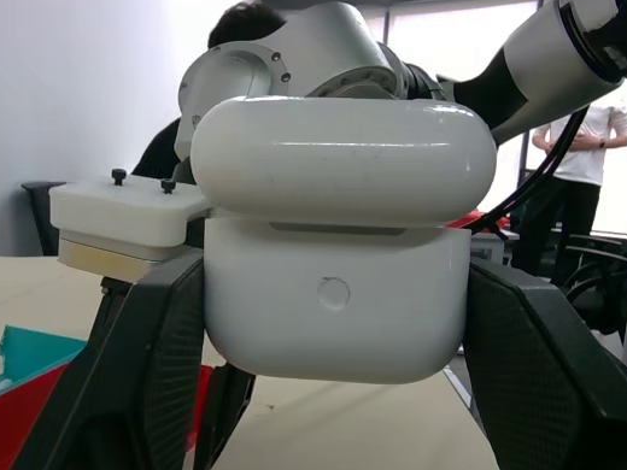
If I'm looking through this camera, how far away is the spot at pixel (46, 374)?
A) 5.3 inches B) 7.9 inches C) 17.6 inches D) 11.8 inches
B
Depth of the spot at pixel (386, 362) from the viewer?
A) 3.3 inches B) 2.0 inches C) 9.1 inches D) 5.5 inches
A
At what distance from the camera does the spot at pixel (263, 322) appear?
A) 2.3 inches B) 5.0 inches C) 3.4 inches
C
Which is at less depth: the spot at pixel (204, 324) or the spot at pixel (322, 40)?
A) the spot at pixel (204, 324) B) the spot at pixel (322, 40)
A
Tell which is farther away: the spot at pixel (244, 341) or the spot at pixel (58, 212).
A) the spot at pixel (244, 341) B) the spot at pixel (58, 212)
B
What's the spatial distance between the spot at pixel (322, 40) and the spot at pixel (58, 212)?
A) 5.5 inches B) 9.6 inches
A
How far apart are the spot at pixel (204, 324) and the spot at pixel (386, 362) in real space, point to point?
A) 4.2 inches B) 1.4 inches C) 2.4 inches D) 7.2 inches
B
